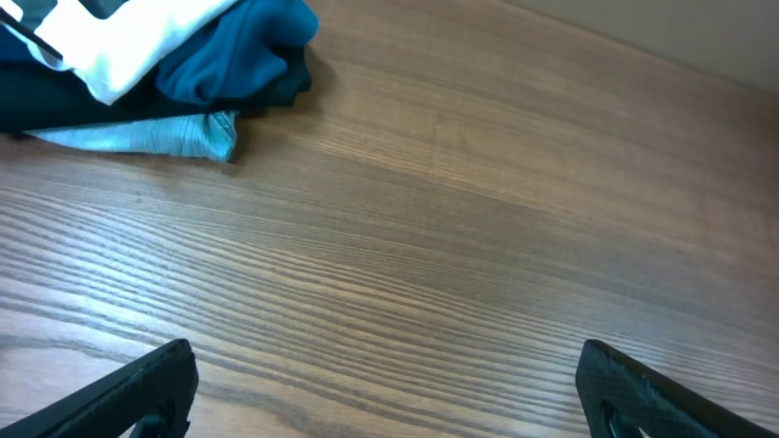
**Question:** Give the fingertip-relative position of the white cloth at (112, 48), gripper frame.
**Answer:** 19.7cm to the left, then 6.0cm up, then 23.1cm forward

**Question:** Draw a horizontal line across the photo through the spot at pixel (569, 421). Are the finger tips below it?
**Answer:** no

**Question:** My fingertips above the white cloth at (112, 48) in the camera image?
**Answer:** no

